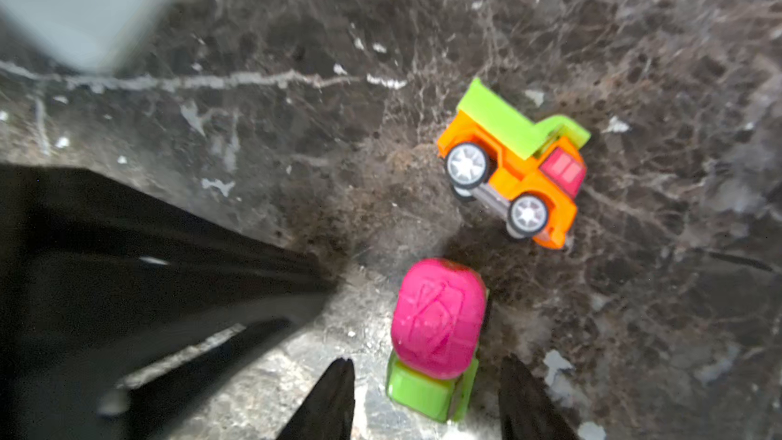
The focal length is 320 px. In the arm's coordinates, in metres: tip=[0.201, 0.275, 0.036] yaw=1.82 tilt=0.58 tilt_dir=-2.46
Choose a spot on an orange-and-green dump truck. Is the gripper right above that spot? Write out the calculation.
Orange-and-green dump truck: pixel (512, 164)
Spot straight below the gripper: (423, 370)
Offset right in the picture ≈ 0.027 m
Offset up in the picture ≈ 0.057 m
Picture right, in the arm's axes = (cos(yaw), sin(yaw)) = (cos(1.82), sin(1.82)) = (-0.247, 0.969)
Picture up, in the arm's axes = (-sin(yaw), cos(yaw)) = (-0.969, -0.247)
Move = offset right · picture right + offset up · picture up = 0.027 · (-0.247, 0.969) + 0.057 · (-0.969, -0.247) = (-0.062, 0.012) m
Target = tip + move = (0.201, 0.275) + (-0.062, 0.012) = (0.139, 0.287) m
Length of the move = √((-0.062)² + 0.012²) = 0.063 m
Lined up (within 0.02 m)? 0.063 ≥ 0.02, so no
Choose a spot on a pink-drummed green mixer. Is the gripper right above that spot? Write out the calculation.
Pink-drummed green mixer: pixel (437, 320)
Spot straight below the gripper: (423, 370)
Offset right in the picture ≈ 0.006 m
Offset up in the picture ≈ 0.016 m
Picture right, in the arm's axes = (cos(yaw), sin(yaw)) = (cos(1.82), sin(1.82)) = (-0.247, 0.969)
Picture up, in the arm's axes = (-sin(yaw), cos(yaw)) = (-0.969, -0.247)
Move = offset right · picture right + offset up · picture up = 0.006 · (-0.247, 0.969) + 0.016 · (-0.969, -0.247) = (-0.017, 0.002) m
Target = tip + move = (0.201, 0.275) + (-0.017, 0.002) = (0.184, 0.277) m
Length of the move = √((-0.017)² + 0.002²) = 0.017 m
Lined up (within 0.02 m)? 0.017 < 0.02, so yes
